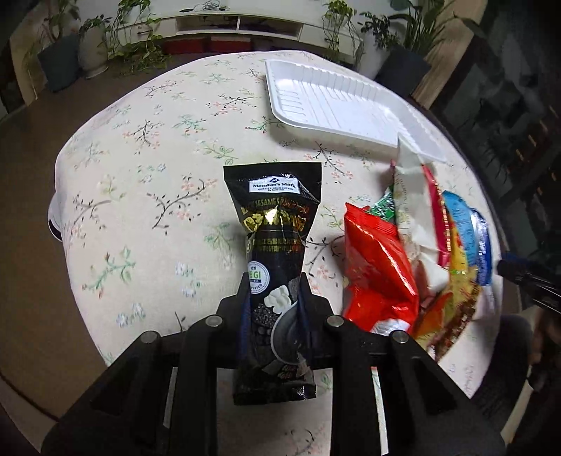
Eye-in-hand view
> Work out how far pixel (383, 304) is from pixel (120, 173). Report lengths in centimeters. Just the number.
25.7
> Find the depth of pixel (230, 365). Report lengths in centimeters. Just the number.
6.2
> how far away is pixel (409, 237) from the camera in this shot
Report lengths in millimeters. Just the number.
174
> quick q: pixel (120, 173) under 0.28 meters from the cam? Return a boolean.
true
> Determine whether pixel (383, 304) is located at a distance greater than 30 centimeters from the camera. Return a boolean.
false
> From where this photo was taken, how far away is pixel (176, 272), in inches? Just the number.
5.8
